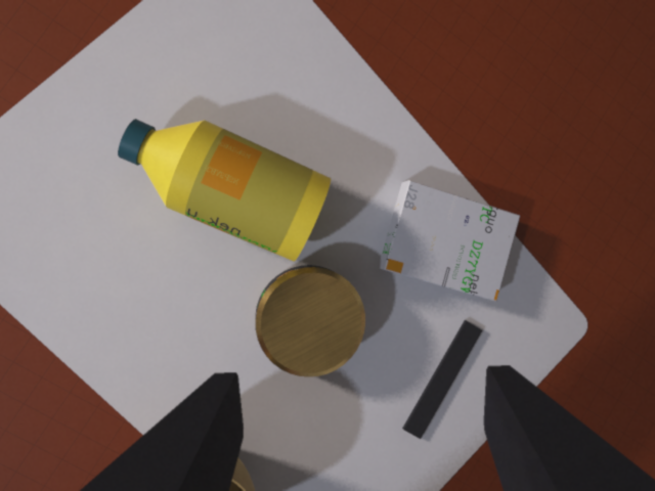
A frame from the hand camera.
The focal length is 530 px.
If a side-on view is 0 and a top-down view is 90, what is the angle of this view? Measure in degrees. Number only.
82
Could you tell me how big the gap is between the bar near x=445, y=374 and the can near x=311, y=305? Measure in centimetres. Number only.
8
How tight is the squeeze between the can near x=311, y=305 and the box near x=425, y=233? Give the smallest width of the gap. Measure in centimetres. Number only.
3
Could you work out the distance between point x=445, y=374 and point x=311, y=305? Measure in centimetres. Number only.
14
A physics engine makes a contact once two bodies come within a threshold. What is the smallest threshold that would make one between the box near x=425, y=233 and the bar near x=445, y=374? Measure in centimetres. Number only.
2
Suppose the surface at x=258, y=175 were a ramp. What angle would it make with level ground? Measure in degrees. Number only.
18
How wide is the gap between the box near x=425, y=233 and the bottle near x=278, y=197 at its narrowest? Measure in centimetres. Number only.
6
